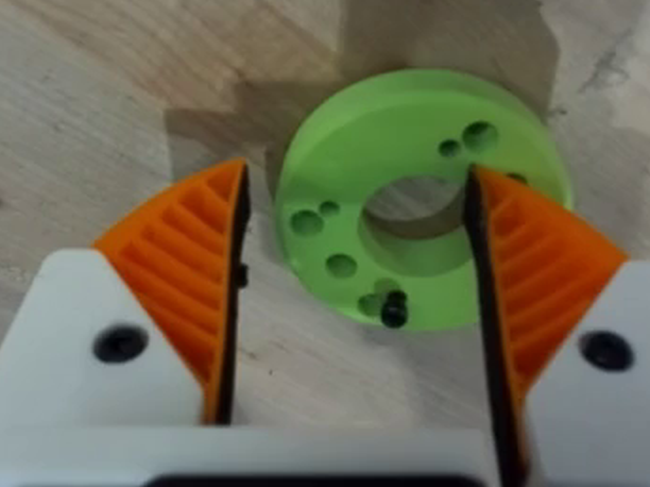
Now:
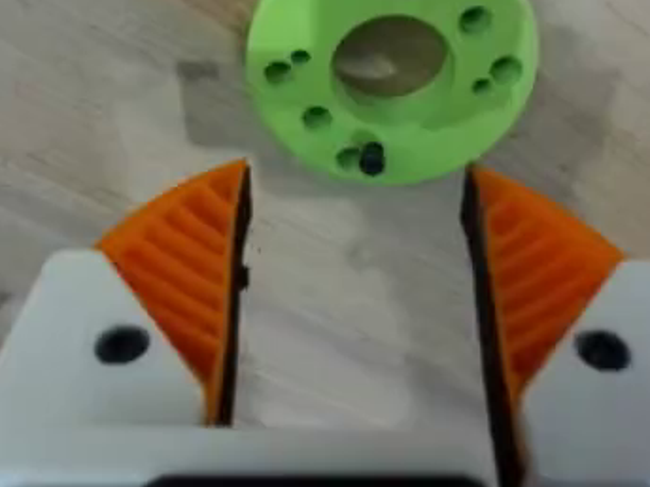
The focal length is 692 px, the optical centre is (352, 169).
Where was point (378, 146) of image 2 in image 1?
[402, 295]
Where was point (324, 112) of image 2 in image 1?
[349, 260]
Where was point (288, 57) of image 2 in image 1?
[316, 207]
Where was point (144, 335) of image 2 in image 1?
on the gripper
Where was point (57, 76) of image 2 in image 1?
[83, 197]
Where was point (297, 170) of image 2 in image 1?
[315, 300]
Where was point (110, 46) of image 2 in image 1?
[138, 173]
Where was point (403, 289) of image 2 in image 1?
[414, 419]
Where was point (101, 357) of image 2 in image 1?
on the gripper
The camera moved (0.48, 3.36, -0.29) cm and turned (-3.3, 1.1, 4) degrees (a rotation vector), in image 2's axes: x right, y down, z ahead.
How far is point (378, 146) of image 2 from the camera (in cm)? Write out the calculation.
Same point in image 1: (402, 295)
Lens distortion: small
With the camera's turn undone = (402, 295) rotated by (3.3, -1.1, -4) degrees = (395, 251)
Disparity in y = 251 - 146 = 105 px
Pixels from centre = 251 - 169 = 82 px
Depth = (focal length * move down - pixels from centre * move ahead) / disparity = (692 * 3.36 - 82 * (-0.29)) / 105 = (2325.12 - (-23.78)) / 105 = 2348.9 / 105 = 22.4 cm
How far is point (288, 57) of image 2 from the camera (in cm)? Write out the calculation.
Same point in image 1: (316, 207)
Lens distortion: small
With the camera's turn undone = (316, 207) rotated by (3.3, -1.1, -4) degrees = (304, 170)
Disparity in y = 170 - 57 = 113 px
Pixels from centre = 170 - 169 = 1 px
Depth = (focal length * move down - pixels from centre * move ahead) / disparity = (692 * 3.36 - 1 * (-0.29)) / 113 = (2325.12 - (-0.29)) / 113 = 2325.41 / 113 = 20.6 cm
